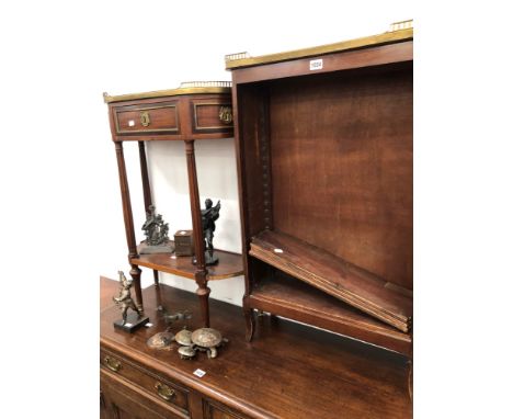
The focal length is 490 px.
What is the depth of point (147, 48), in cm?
213.2
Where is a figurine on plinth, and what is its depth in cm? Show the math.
Position in the image: (209, 229)
Edges: (209, 199), (209, 263)
Size in the image = 263 - 199 = 64 px
Physical size ≈ 24.8 cm
Distance = focal length * physical size / size in the image = 490 * 24.8 / 64 = 189.9 cm
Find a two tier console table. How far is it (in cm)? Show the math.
Position in the image: (185, 127)
Edges: (168, 90), (205, 325)
Size in the image = sqrt((205 - 168)^2 + (325 - 90)^2) = 238 px
Physical size ≈ 84.2 cm
Distance = focal length * physical size / size in the image = 490 * 84.2 / 238 = 173.4 cm
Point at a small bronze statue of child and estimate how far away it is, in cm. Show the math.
Position in the image: (125, 297)
Edges: (121, 271), (124, 325)
Size in the image = sqrt((124 - 121)^2 + (325 - 271)^2) = 54 px
Physical size ≈ 21.3 cm
Distance = focal length * physical size / size in the image = 490 * 21.3 / 54 = 193.3 cm
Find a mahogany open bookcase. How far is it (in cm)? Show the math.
Position in the image: (328, 187)
Edges: (321, 48), (337, 331)
Size in the image = sqrt((337 - 321)^2 + (331 - 48)^2) = 283 px
Physical size ≈ 94.9 cm
Distance = focal length * physical size / size in the image = 490 * 94.9 / 283 = 164.3 cm
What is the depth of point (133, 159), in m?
2.360
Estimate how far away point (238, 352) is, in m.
1.761
